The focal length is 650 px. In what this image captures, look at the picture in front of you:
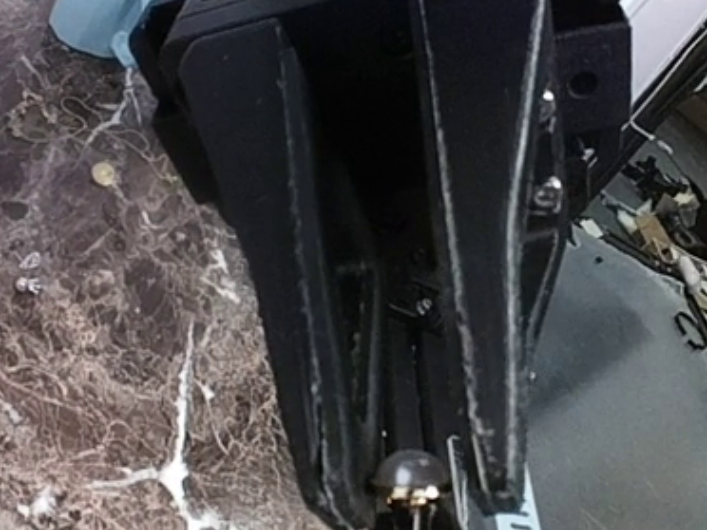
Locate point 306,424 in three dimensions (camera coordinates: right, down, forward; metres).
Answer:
(-0.006, 0.021, 0.084)

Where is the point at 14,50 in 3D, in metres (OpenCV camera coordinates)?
(-0.263, -0.156, 0.434)

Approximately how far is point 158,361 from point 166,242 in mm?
92

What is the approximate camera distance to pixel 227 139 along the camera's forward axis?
100 millimetres

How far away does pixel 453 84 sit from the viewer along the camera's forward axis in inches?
3.62

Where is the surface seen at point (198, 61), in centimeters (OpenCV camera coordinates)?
(-2.7, -3.5, 10.7)

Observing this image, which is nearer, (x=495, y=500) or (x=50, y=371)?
(x=495, y=500)

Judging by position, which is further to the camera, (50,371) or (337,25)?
(50,371)

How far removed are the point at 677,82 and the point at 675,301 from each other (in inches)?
12.43

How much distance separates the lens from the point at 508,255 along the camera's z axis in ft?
0.273

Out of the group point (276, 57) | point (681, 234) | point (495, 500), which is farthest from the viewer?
point (681, 234)

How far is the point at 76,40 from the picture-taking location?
0.475 meters

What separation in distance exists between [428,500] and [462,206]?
0.042 m

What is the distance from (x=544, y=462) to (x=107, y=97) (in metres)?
0.423

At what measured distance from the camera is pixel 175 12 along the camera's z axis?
0.125 m

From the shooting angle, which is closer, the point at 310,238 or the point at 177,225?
the point at 310,238

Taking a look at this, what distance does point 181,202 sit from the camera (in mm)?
434

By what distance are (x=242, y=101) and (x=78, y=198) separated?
320 millimetres

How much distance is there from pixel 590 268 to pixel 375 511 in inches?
27.30

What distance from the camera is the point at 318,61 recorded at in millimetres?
112

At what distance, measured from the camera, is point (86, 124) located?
0.429 meters

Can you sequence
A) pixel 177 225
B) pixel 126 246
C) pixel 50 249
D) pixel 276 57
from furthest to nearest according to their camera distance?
1. pixel 177 225
2. pixel 126 246
3. pixel 50 249
4. pixel 276 57

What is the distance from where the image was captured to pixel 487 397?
0.079 meters
